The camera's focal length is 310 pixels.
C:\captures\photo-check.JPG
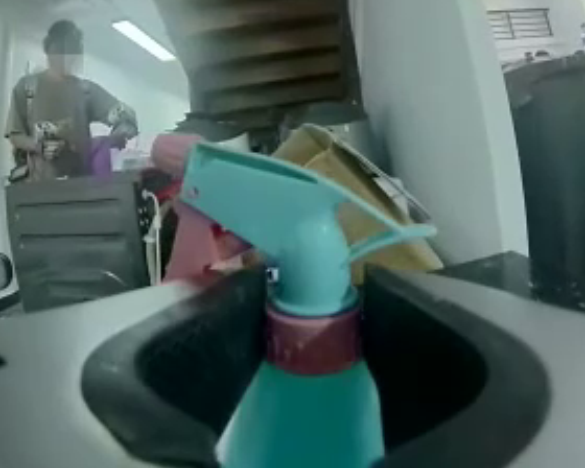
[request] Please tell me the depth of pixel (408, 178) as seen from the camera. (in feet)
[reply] approximately 5.3 ft
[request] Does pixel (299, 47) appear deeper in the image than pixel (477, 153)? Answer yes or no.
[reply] yes
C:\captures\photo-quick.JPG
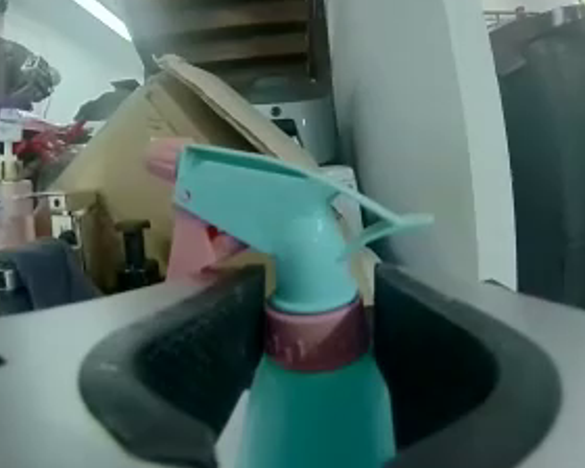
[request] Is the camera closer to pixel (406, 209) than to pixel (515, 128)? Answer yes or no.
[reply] no
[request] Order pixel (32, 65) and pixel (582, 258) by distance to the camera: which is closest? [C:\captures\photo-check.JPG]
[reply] pixel (582, 258)
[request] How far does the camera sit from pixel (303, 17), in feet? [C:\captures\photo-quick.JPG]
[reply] approximately 5.3 ft
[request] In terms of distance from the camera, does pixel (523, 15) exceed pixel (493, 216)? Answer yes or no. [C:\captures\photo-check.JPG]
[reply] yes
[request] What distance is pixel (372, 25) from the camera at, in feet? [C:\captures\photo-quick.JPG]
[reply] approximately 3.1 ft
